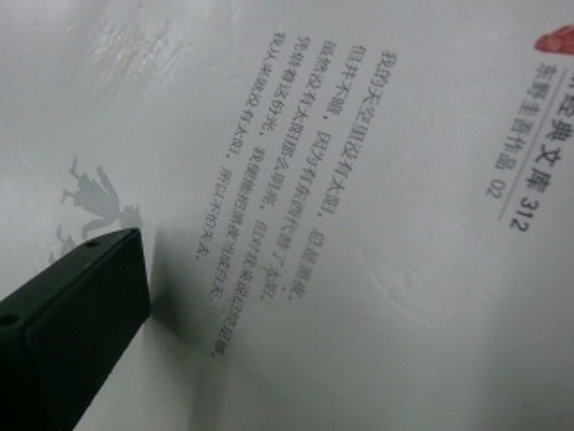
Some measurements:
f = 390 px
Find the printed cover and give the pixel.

(420, 180)

